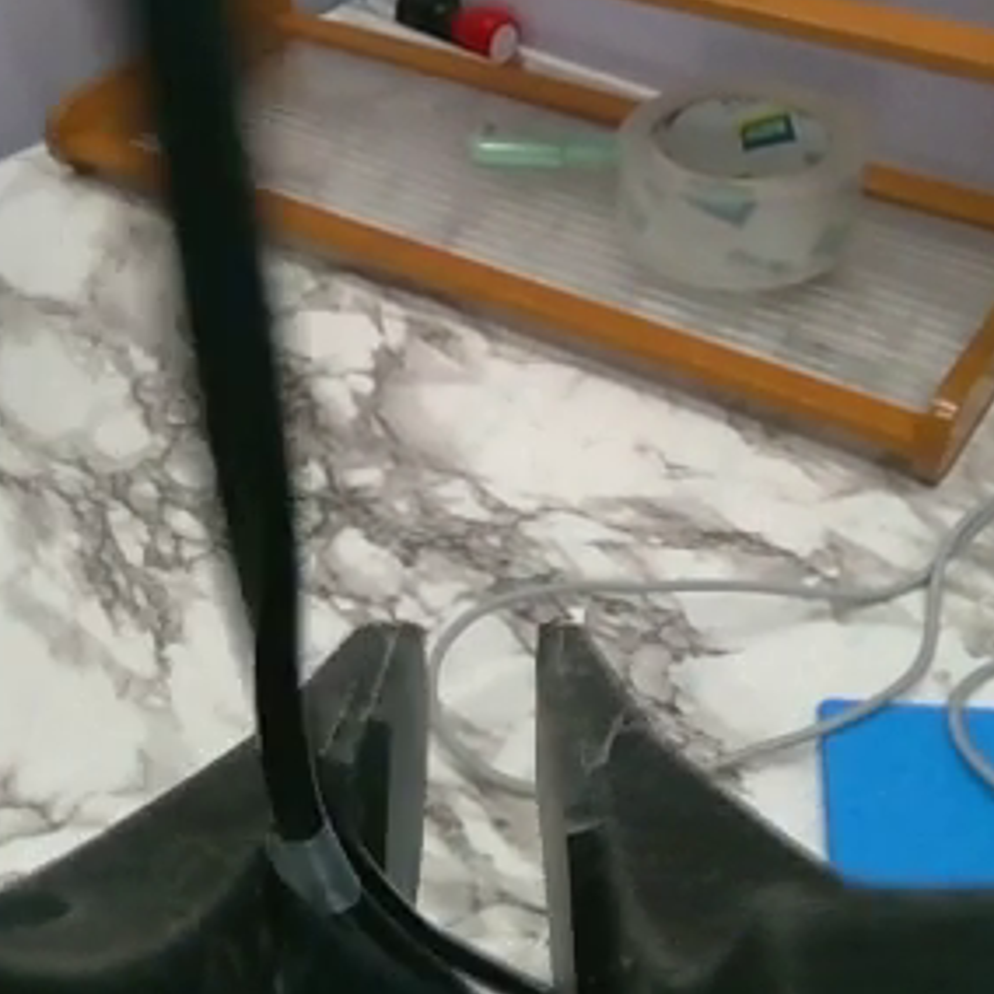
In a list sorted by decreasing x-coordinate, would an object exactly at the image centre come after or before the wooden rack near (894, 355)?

after

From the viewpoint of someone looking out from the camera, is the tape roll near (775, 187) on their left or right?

right

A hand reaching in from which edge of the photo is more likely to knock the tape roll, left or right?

right

